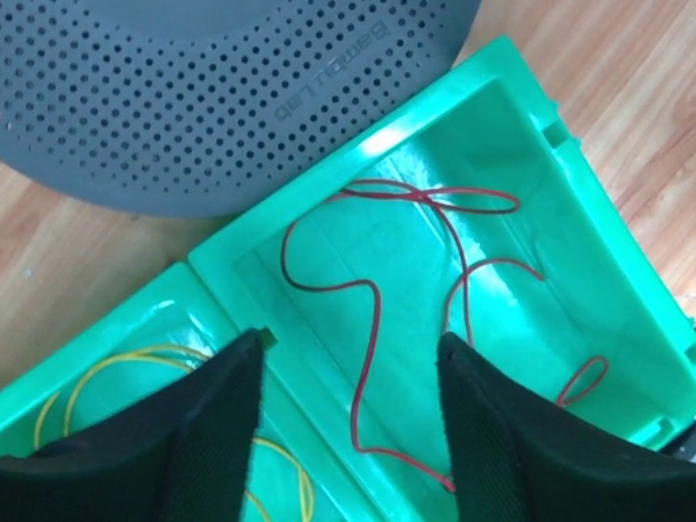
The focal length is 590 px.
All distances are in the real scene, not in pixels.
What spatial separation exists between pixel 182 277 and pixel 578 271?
5.67 inches

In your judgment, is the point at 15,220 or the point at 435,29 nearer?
the point at 435,29

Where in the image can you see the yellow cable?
(305, 492)

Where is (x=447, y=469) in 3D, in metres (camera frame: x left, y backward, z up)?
(-0.047, -0.273, -0.098)

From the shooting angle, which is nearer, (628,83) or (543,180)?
(543,180)

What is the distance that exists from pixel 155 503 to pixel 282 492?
0.696ft

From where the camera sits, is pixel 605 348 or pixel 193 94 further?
pixel 605 348

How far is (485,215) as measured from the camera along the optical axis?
0.857ft

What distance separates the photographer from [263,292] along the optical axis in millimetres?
185

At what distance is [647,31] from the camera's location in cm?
26.3

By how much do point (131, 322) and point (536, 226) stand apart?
15.5 centimetres

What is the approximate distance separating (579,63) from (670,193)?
0.074 meters

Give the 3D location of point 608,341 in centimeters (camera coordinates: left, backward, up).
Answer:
(-10.8, -24.2, -3.4)

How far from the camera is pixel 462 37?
191 millimetres

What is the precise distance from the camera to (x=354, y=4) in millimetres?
188

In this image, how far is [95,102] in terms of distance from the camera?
0.598 feet

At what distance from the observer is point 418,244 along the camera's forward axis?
0.261m

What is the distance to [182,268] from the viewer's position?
178 millimetres

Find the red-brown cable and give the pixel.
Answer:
(373, 332)
